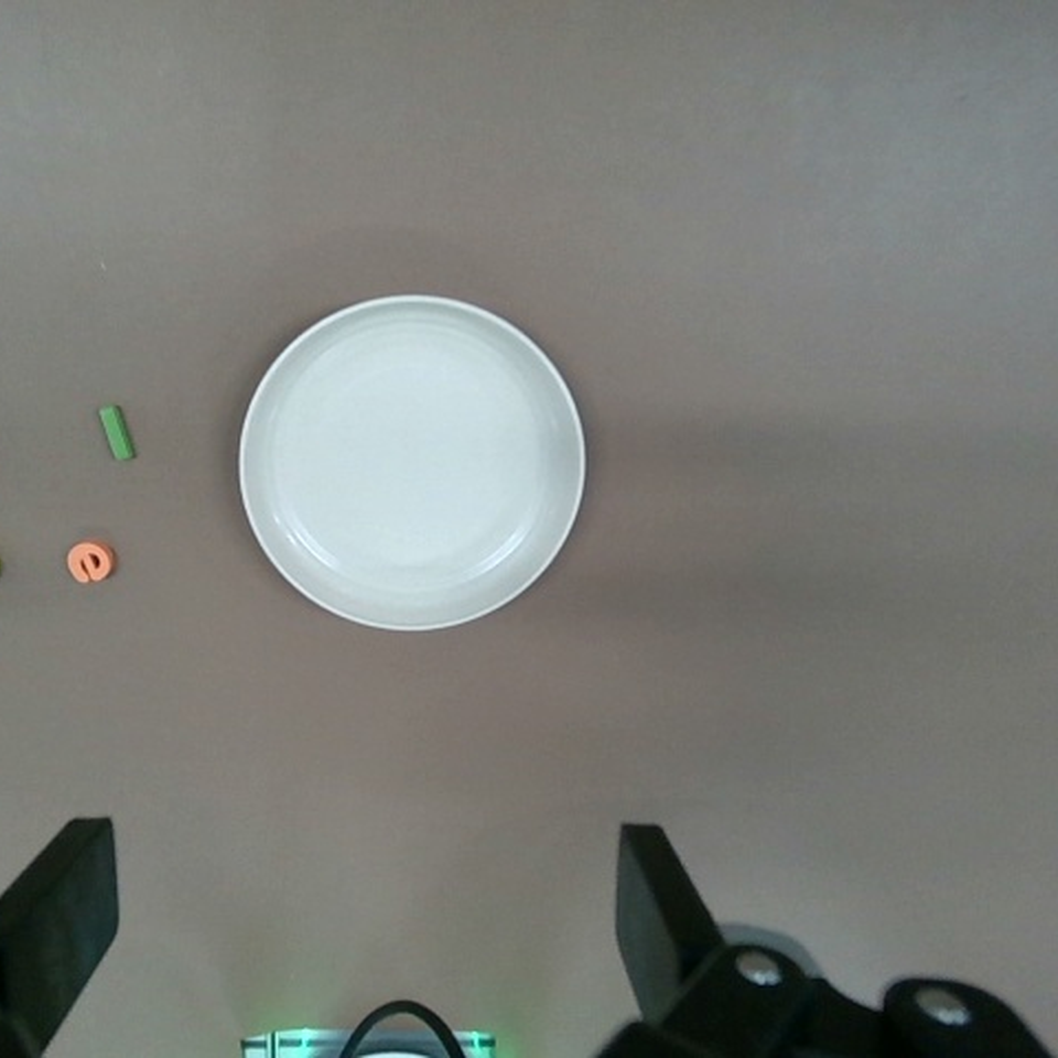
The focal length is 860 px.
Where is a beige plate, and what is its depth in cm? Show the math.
Position in the image: (413, 461)
Opposite edges: (239, 462), (587, 462)
Apparent size = 587 - 239 = 348 px
Actual size ≈ 20.0 cm
Distance from the camera = focal length × actual size / apparent size = 860 × 20.0 / 348 = 49.4 cm
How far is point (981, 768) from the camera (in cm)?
60.1
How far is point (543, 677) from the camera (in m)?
0.56
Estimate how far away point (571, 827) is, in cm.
60.2
